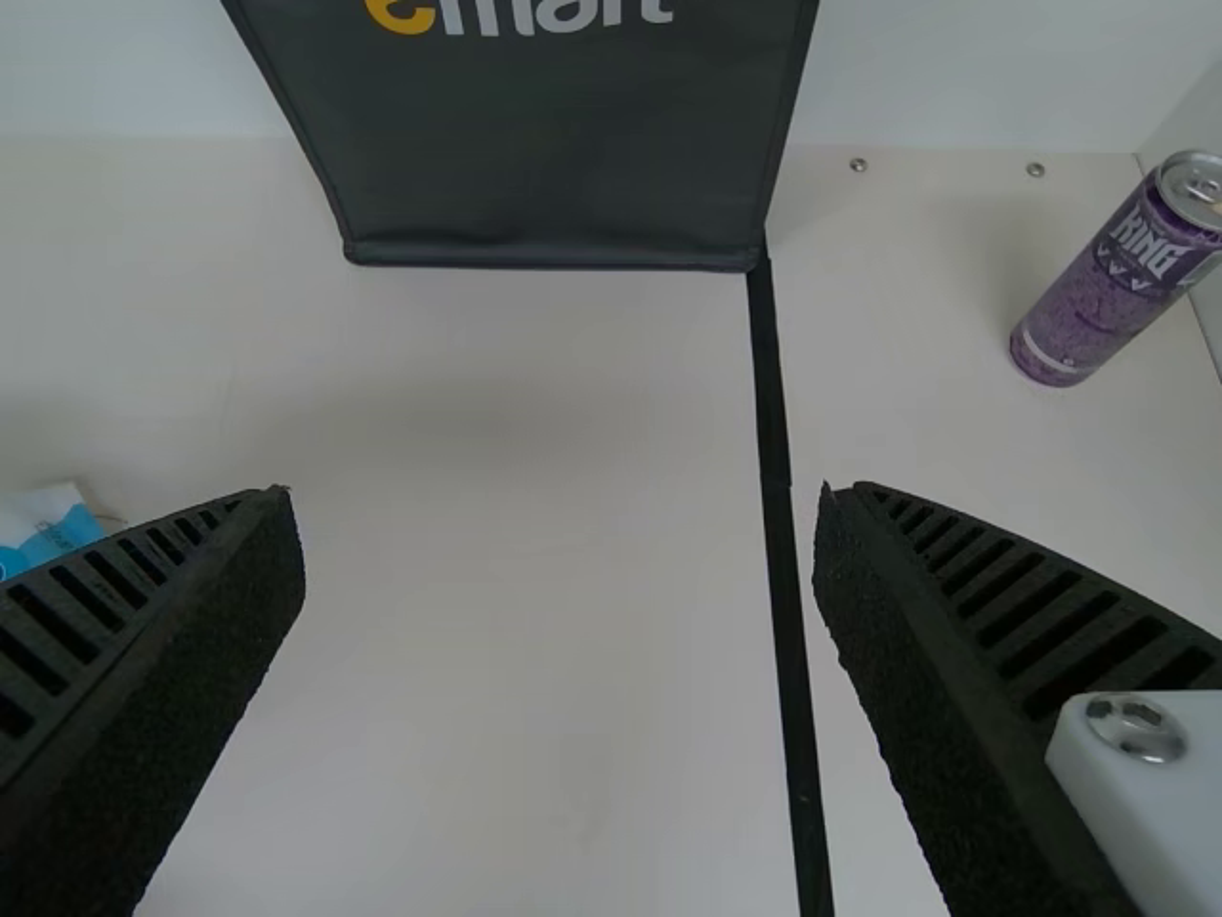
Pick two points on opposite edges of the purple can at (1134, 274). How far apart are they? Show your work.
Actual size ≈ 5.4 cm
Edges: (1092, 238), (1169, 304)
Apparent size = √((1169 - 1092)² + (304 - 238)²) = 101 px
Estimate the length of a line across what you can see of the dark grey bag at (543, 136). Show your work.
Actual size ≈ 29.1 cm
Edges: (296, 136), (783, 136)
Apparent size = 783 - 296 = 487 px
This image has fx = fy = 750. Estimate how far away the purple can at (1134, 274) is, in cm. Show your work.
Distance from the camera = focal length · actual size / apparent size = 750 · 5.4 / 101 = 40.1 cm
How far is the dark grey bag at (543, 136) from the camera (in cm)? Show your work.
Distance from the camera = focal length · actual size / apparent size = 750 · 29.1 / 487 = 44.8 cm
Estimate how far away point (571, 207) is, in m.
0.50
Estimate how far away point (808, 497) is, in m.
0.47
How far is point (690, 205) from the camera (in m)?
0.49
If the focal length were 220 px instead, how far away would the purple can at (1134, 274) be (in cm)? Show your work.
Distance from the camera = focal length · actual size / apparent size = 220 · 5.4 / 101 = 11.8 cm
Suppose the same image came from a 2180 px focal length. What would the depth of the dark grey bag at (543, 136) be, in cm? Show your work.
Distance from the camera = focal length · actual size / apparent size = 2180 · 29.1 / 487 = 130.3 cm
